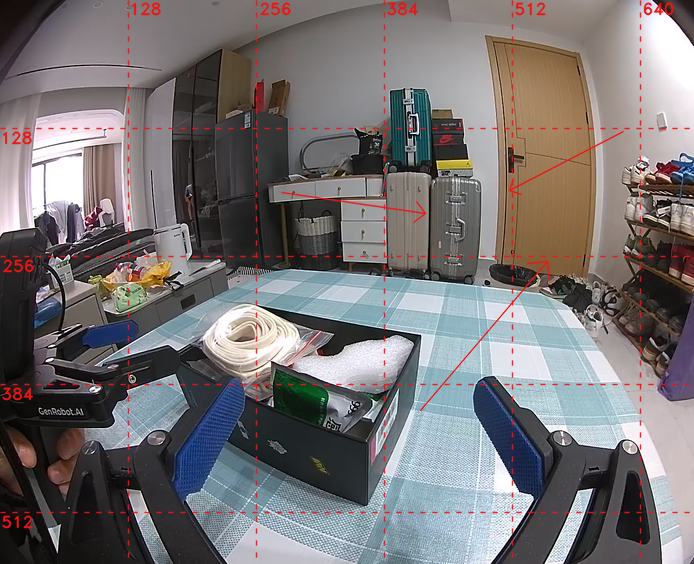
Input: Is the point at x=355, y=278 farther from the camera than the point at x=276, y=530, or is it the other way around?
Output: point at x=355, y=278
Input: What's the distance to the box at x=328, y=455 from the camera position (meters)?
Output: 0.133
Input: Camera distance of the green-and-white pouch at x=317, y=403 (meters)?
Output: 0.148
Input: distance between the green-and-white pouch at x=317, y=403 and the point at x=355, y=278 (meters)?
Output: 0.468
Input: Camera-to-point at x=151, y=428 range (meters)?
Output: 0.193
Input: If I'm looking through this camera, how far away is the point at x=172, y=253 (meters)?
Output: 1.011
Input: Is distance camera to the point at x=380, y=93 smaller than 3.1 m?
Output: yes
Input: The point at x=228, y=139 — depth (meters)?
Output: 2.127
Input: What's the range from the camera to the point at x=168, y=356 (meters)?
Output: 0.146
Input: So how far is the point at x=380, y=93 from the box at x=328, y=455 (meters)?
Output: 2.566
